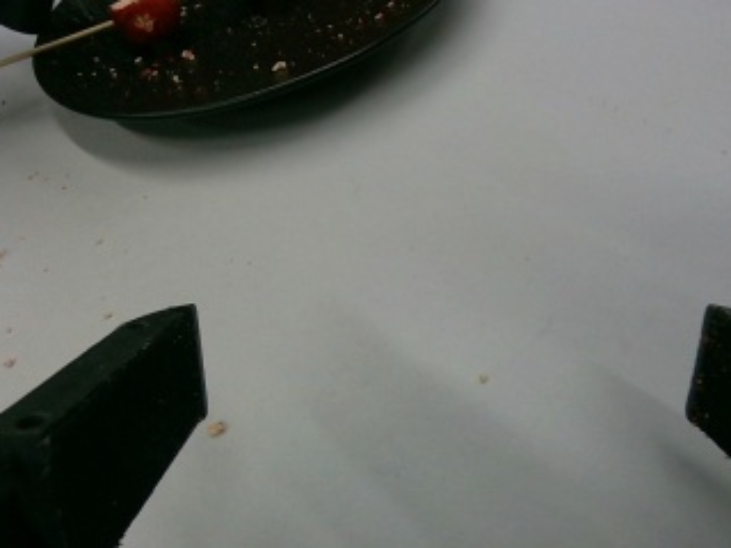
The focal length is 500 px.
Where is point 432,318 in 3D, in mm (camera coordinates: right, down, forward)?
(18, 12, 134)

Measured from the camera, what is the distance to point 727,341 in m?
0.074

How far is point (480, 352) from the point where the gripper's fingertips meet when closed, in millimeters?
23

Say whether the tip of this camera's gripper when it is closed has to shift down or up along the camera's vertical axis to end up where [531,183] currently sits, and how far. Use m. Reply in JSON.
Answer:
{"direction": "up", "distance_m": 0.035}

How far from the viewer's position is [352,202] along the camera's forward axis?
0.167 metres

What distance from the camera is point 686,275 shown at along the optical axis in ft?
0.403

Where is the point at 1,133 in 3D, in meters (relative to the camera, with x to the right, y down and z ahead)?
(-0.173, -0.067, 0.247)

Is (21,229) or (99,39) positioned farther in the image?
(99,39)

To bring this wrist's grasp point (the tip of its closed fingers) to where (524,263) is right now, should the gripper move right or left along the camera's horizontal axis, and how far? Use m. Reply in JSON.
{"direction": "right", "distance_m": 0.028}

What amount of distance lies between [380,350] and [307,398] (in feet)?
0.074

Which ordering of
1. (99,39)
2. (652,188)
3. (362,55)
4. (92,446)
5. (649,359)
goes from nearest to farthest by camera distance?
(92,446) → (649,359) → (652,188) → (362,55) → (99,39)

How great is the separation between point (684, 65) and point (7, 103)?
0.310 metres

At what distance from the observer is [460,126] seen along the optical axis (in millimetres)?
176

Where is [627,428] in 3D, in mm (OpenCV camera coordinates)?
(58, 34, 106)

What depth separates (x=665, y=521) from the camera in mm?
94

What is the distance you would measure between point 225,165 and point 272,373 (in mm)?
94

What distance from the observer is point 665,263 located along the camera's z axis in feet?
0.413

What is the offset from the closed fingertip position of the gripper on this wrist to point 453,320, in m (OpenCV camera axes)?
(0.007, 0.006, 0.020)

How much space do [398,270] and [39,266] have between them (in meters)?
0.131

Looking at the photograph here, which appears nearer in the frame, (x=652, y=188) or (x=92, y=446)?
(x=92, y=446)

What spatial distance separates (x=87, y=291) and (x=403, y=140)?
0.390 feet

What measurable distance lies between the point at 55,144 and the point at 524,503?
0.238m

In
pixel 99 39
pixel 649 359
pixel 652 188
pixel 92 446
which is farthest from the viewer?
pixel 99 39

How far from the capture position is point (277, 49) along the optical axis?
21.2cm

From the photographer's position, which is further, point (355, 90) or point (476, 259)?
point (355, 90)

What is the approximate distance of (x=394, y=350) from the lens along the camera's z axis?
0.131 metres

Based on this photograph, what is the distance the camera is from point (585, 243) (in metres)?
0.136
